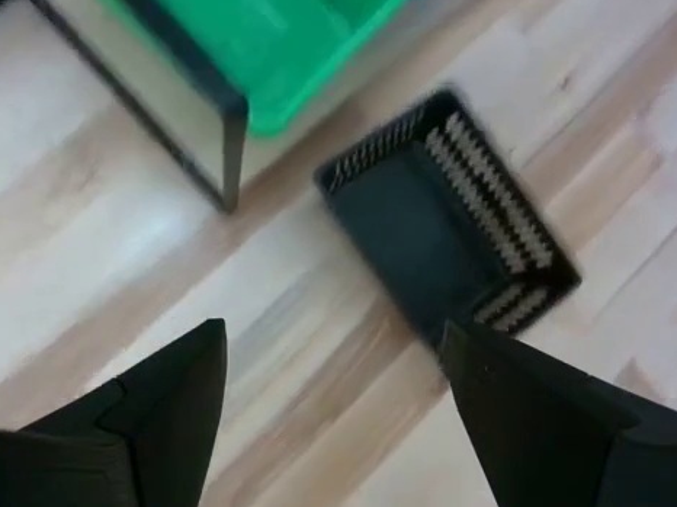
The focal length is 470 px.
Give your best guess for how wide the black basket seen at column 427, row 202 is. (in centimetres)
10.9 cm
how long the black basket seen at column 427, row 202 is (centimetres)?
15.9 cm
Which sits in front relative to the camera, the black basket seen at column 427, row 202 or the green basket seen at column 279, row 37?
The green basket
